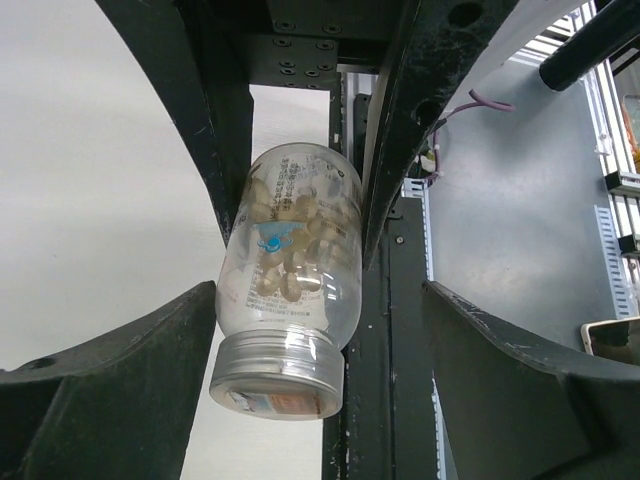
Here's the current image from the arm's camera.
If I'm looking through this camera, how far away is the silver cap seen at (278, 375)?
0.107 m
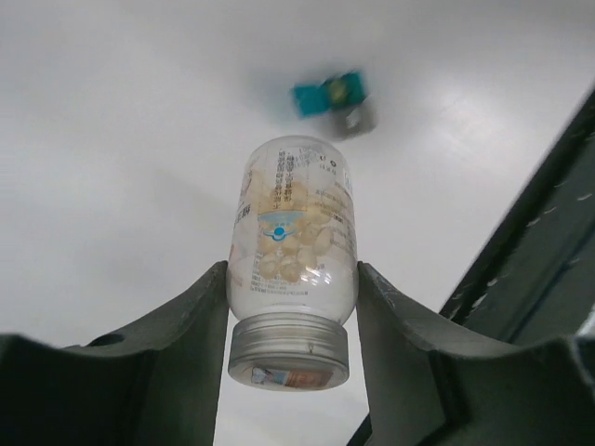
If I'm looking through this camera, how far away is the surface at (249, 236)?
0.131 m
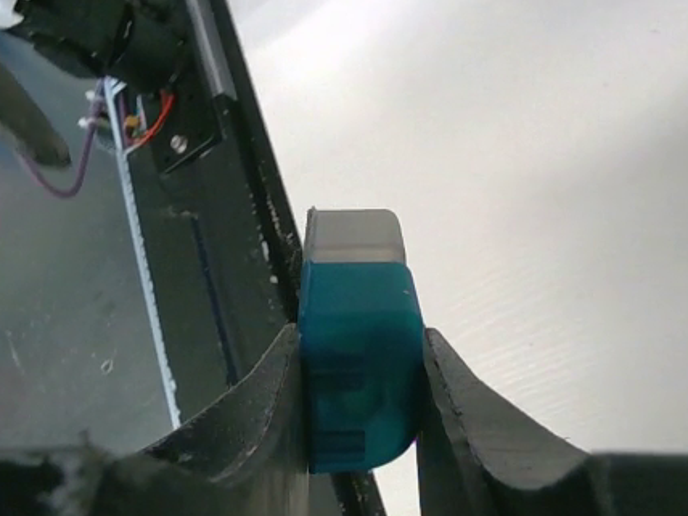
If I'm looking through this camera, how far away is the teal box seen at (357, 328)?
0.118 m
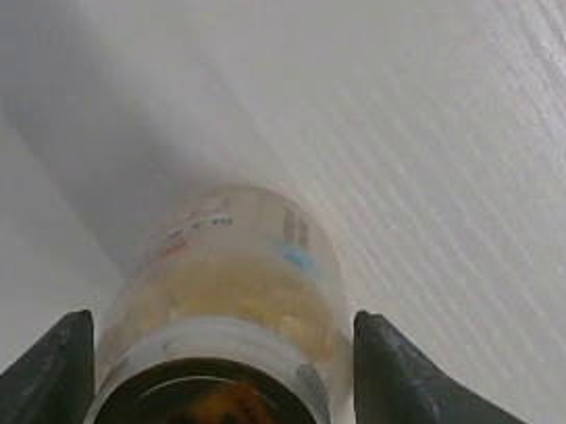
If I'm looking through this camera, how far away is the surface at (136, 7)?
0.197 m
